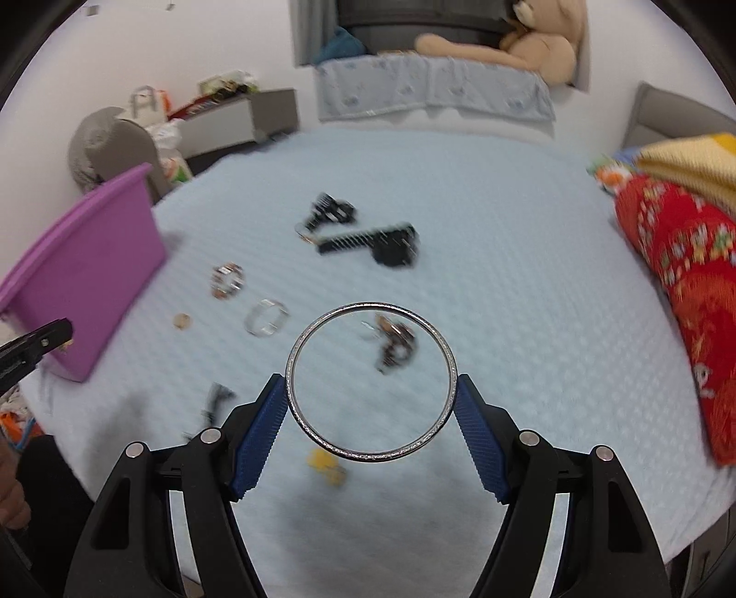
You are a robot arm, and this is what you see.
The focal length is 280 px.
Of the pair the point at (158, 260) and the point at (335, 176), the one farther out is the point at (335, 176).
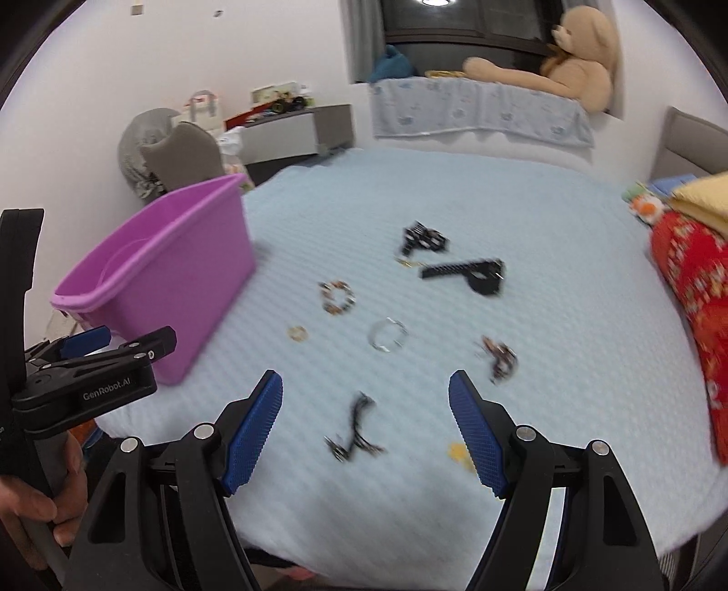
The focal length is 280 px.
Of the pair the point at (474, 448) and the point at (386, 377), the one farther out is the point at (386, 377).
